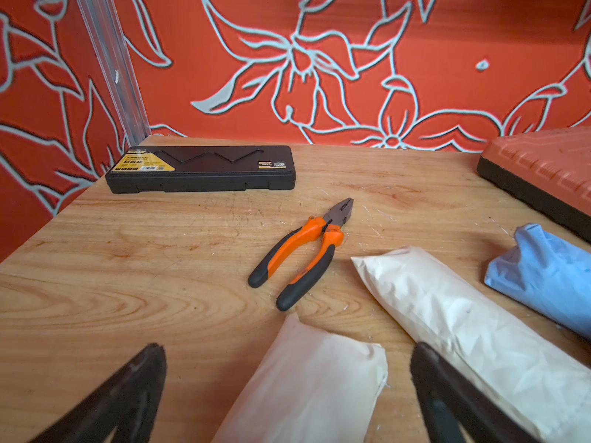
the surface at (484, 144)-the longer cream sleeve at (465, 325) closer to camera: longer cream sleeve at (465, 325)
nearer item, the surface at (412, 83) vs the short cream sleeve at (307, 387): short cream sleeve at (307, 387)
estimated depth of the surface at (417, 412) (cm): 16.6
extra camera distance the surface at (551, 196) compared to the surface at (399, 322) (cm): 13.1
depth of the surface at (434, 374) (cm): 8.3
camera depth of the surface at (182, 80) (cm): 41.1
